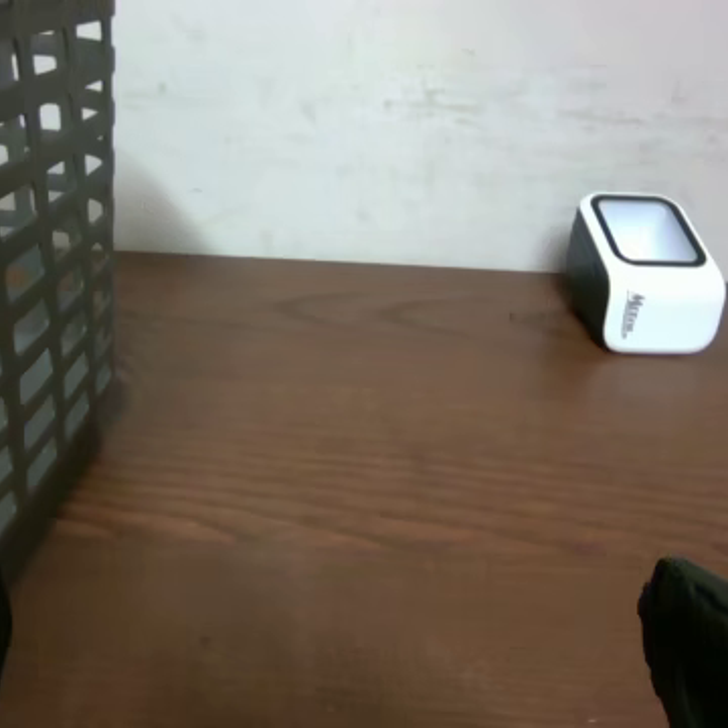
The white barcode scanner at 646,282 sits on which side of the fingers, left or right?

right

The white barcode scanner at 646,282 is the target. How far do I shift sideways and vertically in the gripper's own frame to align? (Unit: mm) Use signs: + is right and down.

230, 79

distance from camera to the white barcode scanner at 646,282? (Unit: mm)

463

